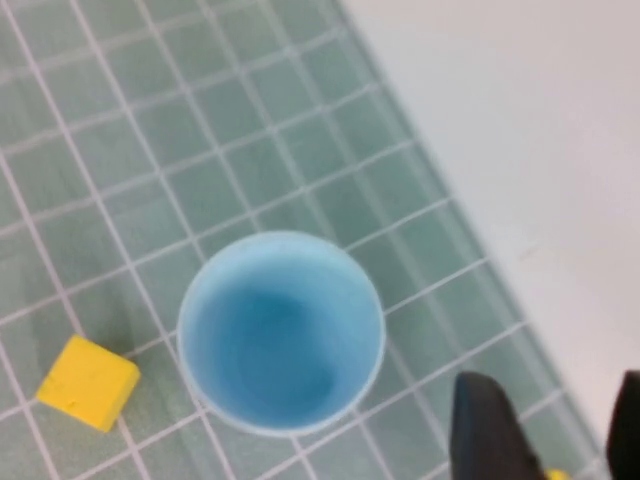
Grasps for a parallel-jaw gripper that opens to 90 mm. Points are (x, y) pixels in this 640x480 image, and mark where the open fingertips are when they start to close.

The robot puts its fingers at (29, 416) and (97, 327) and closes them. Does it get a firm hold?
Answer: Yes

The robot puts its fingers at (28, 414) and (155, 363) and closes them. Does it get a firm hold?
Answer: No

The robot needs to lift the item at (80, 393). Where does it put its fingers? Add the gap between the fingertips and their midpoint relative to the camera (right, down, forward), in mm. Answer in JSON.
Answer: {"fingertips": [[82, 325], [105, 449]], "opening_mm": 71, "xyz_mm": [-123, 77, 340]}

